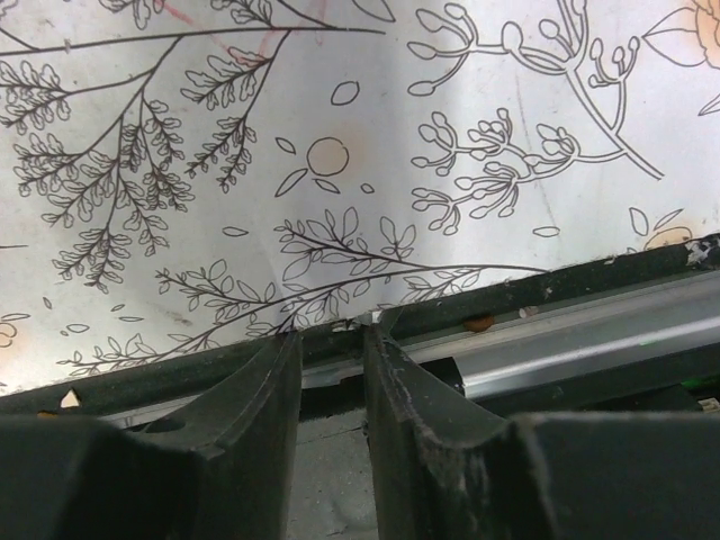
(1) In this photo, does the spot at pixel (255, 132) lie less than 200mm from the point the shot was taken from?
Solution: yes
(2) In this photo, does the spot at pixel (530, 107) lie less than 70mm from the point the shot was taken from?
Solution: no
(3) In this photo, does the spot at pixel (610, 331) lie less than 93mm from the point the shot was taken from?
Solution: no
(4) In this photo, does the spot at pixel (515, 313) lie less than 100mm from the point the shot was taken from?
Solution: no
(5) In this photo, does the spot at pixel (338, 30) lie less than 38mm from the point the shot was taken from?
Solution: no
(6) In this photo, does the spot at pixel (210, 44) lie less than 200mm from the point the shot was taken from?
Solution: yes
